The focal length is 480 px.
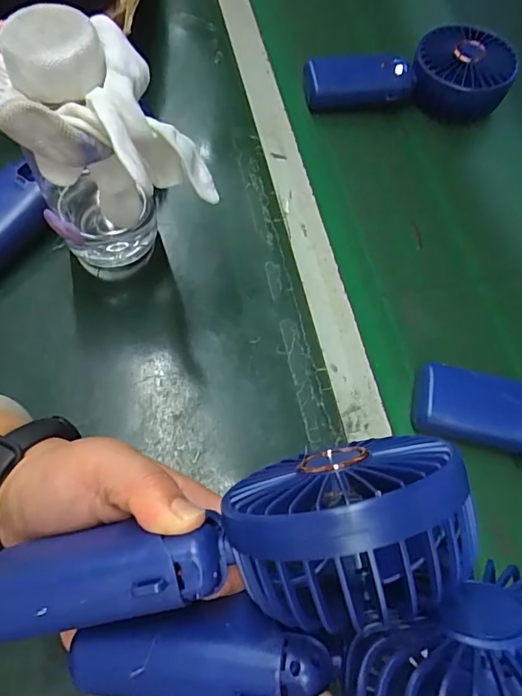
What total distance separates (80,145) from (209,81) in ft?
0.801

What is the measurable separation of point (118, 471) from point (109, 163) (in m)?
0.154

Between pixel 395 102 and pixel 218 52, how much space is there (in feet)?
0.539

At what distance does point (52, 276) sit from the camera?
0.331 meters

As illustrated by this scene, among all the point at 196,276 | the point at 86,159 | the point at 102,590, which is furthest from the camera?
the point at 196,276

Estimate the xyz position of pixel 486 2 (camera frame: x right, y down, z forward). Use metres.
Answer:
(0.400, -0.614, 0.853)

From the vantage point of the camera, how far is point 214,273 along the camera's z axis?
33.9cm

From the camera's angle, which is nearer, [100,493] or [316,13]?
[100,493]

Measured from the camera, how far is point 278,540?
5.80 inches

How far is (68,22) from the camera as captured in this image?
0.710 feet

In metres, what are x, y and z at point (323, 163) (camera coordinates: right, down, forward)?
(0.063, -0.184, 0.481)

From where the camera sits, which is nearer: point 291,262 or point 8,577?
point 8,577

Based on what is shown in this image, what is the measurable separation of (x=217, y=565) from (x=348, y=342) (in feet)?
0.645

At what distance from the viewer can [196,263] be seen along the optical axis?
34.4 cm

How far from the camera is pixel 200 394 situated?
305mm

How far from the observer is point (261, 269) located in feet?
1.125

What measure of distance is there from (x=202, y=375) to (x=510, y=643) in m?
0.215

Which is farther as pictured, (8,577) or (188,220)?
(188,220)

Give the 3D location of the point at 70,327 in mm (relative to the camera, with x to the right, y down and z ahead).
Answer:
(-128, -14, 325)

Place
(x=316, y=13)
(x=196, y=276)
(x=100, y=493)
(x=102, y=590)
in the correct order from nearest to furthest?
(x=102, y=590)
(x=100, y=493)
(x=196, y=276)
(x=316, y=13)

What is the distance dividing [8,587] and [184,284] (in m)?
0.209

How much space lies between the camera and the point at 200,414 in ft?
0.987

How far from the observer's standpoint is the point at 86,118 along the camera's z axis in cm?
21.9
